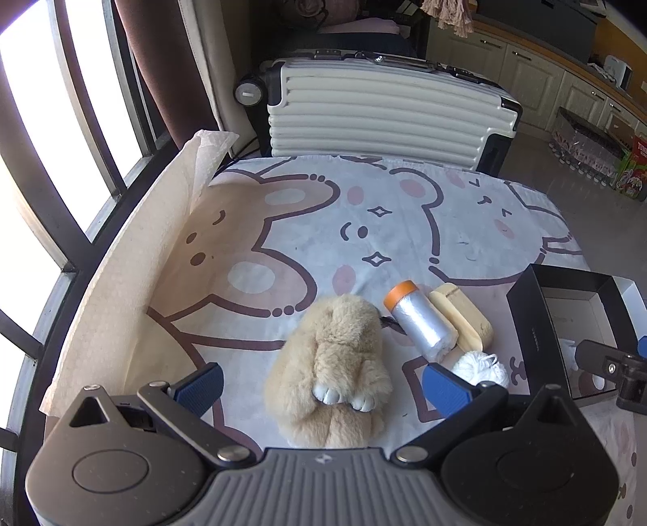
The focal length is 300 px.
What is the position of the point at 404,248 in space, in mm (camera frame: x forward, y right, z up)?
(414, 116, 66)

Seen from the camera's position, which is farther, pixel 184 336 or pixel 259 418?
pixel 184 336

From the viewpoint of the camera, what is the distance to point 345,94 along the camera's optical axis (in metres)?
0.442

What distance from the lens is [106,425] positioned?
0.059 metres

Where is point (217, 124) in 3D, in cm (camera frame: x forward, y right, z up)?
(47.0, -19.5, 31.7)

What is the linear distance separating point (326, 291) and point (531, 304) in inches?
10.29

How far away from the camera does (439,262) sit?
40.2cm

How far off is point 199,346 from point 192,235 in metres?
0.198

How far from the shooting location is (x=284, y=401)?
9.23 inches

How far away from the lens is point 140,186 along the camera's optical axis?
454 millimetres

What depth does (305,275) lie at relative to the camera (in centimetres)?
38.8

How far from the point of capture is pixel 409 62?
1.377ft

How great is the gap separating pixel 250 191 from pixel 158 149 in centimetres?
24.1

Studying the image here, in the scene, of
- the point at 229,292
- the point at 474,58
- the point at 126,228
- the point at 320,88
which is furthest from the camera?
the point at 474,58

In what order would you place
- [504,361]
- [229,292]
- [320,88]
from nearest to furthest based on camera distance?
1. [504,361]
2. [229,292]
3. [320,88]

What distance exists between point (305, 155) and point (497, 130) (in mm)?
391

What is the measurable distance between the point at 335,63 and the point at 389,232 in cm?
32.9

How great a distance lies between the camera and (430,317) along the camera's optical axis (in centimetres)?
30.9

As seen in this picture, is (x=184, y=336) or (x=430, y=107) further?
(x=430, y=107)

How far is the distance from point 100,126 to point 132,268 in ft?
1.083

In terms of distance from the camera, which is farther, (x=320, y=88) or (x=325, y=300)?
(x=320, y=88)

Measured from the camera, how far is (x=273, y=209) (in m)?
0.467

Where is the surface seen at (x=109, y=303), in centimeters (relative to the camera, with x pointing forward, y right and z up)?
(23.7, -20.4, -0.8)
